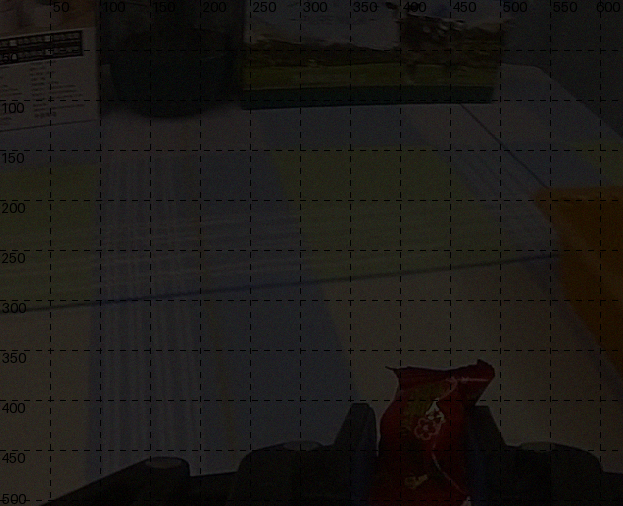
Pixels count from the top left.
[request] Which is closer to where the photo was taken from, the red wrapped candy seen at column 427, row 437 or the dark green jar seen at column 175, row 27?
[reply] red wrapped candy
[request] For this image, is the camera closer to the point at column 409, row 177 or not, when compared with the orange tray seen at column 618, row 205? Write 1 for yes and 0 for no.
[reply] 0
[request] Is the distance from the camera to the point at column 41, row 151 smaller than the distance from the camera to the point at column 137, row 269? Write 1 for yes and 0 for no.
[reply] 0
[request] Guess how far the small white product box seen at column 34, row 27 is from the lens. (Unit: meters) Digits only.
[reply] 0.516
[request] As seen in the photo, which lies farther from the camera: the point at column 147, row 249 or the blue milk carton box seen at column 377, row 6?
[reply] blue milk carton box seen at column 377, row 6
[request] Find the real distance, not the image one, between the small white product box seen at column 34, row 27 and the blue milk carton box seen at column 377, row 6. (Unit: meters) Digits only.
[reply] 0.327
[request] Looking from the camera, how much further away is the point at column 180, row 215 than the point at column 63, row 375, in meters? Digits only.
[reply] 0.126
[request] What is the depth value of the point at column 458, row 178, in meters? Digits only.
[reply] 0.525
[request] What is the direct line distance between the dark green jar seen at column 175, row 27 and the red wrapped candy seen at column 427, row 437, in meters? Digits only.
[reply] 0.506
